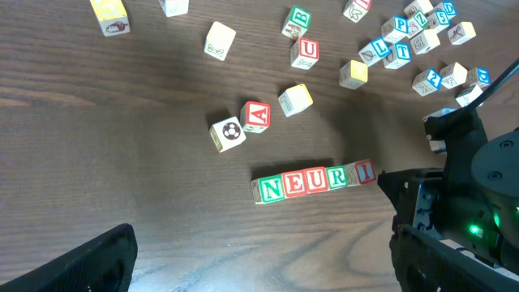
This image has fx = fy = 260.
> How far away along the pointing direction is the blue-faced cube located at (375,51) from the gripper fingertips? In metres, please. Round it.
0.37 metres.
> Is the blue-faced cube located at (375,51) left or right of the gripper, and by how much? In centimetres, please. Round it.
Right: 18 centimetres.
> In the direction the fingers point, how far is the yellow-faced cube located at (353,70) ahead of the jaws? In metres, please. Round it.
0.33 metres.
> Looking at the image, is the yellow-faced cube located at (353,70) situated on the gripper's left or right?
Right.
